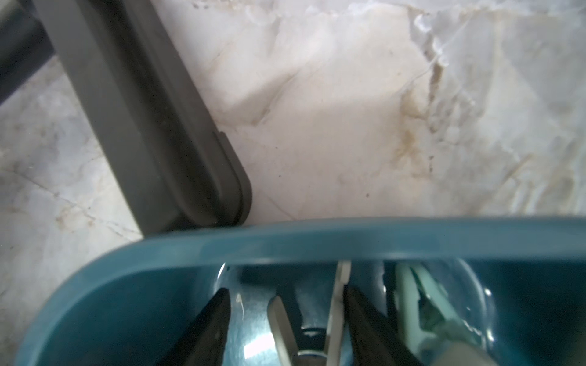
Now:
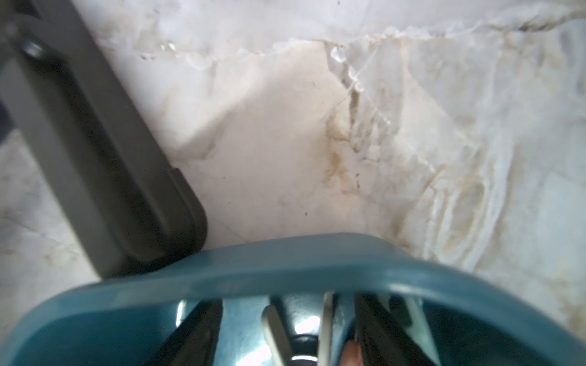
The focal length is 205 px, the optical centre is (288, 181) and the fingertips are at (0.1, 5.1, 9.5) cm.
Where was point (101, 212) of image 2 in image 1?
[155, 162]
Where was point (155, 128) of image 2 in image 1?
[202, 86]
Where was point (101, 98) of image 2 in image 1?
[152, 39]
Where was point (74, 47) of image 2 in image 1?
out of view
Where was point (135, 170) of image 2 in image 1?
[189, 124]
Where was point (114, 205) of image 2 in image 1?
[168, 157]
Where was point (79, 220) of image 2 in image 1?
[126, 171]
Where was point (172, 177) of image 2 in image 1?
[221, 141]
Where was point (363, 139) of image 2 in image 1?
[442, 119]
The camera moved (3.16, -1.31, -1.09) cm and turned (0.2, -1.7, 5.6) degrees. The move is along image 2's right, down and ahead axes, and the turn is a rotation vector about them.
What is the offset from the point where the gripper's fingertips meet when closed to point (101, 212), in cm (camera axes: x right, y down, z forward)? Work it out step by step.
Match in image 1: (155, 162)
Lens distortion: small
With the camera's turn undone = (155, 162) rotated by (-0.2, 1.7, -5.6) degrees = (162, 176)
Disparity in x = 162 − 101 = 61 px
Pixels from centre = 162 − 288 = -126 px
Depth = (focal length × move right − pixels from centre × move ahead) ÷ disparity = (205 × 3.16 − (-126) × (-1.09)) ÷ 61 = (647.8 − 137.34) ÷ 61 = 510.46 ÷ 61 = 8.4 cm
Right of the camera = (x − centre x) × depth ÷ focal length = (101 − 288) × 8.4 ÷ 205 = -7.7 cm
Down from the camera = (y − centre y) × depth ÷ focal length = (212 − 181) × 8.4 ÷ 205 = 1.3 cm
Offset = (right, down, depth) − fingertips = (-7.7, 1.3, 8.4) − (0.1, 5.1, 9.5) = (-7.8, -3.8, -1.1) cm
Would closing now pinch that exact spot? no
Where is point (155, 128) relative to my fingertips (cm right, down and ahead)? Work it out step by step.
Match in image 1: (202, 86)
Lens distortion: small
With the camera's turn undone = (202, 86) rotated by (-0.2, 1.7, -5.6) degrees = (201, 96)
Disparity in x = 201 − 155 = 46 px
Pixels from centre = 201 − 288 = -87 px
Depth = (focal length × move right − pixels from centre × move ahead) ÷ disparity = (205 × 3.16 − (-87) × (-1.09)) ÷ 46 = (647.8 − 94.83) ÷ 46 = 552.97 ÷ 46 = 12.0 cm
Right of the camera ≈ -7.8 cm
Down from the camera ≈ -2.9 cm
Offset = (right, down, depth) − fingertips = (-7.8, -2.9, 12.0) − (0.1, 5.1, 9.5) = (-7.9, -8.0, 2.5) cm
Would closing now pinch that exact spot? no
